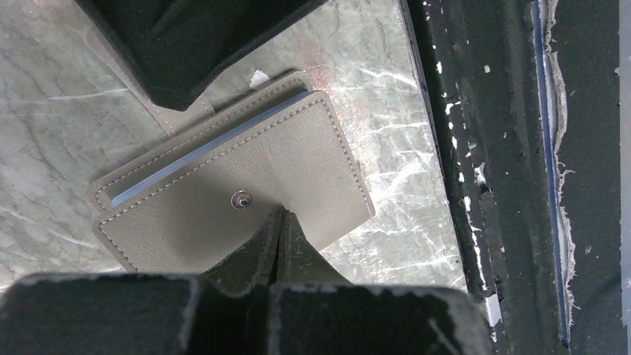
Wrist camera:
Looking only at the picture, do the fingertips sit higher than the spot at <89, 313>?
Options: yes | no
yes
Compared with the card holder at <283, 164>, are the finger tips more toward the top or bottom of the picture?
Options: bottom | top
bottom
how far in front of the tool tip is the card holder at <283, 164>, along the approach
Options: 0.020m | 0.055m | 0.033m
0.020m
